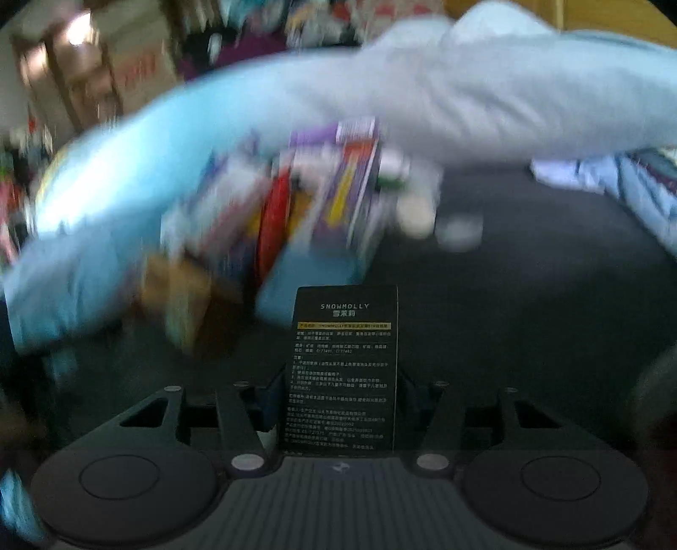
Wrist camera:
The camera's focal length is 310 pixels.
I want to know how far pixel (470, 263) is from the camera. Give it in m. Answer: 0.222 metres
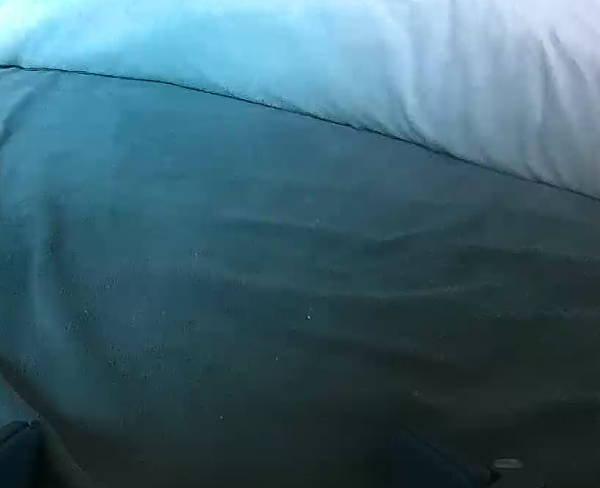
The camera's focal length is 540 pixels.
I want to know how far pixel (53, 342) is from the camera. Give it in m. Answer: 0.175 metres
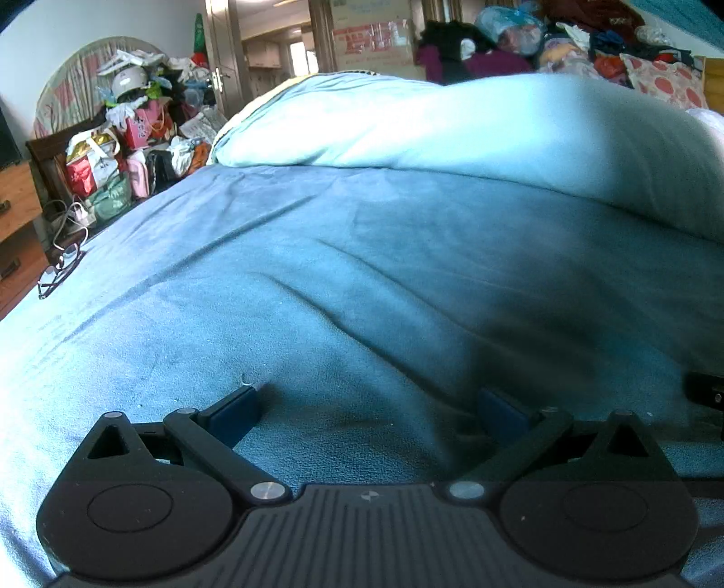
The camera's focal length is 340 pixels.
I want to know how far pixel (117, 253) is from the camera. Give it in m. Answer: 0.400 metres
